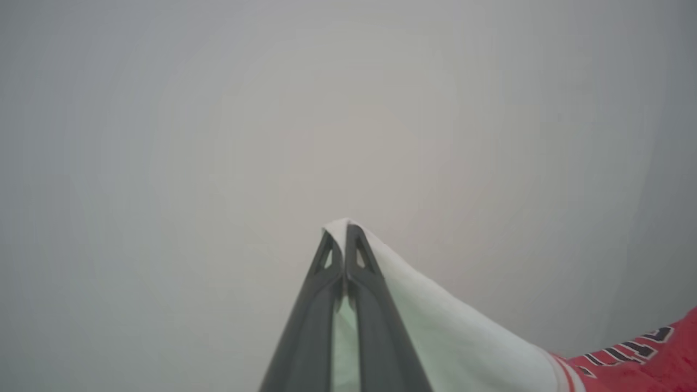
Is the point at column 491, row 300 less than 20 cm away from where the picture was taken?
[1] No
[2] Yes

1

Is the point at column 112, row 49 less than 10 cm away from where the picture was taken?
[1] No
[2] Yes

1

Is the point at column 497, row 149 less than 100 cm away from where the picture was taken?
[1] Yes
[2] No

1

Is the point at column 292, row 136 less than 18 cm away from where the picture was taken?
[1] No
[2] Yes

1

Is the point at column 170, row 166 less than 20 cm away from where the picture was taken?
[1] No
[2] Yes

1

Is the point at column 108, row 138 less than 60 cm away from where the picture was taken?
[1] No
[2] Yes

2

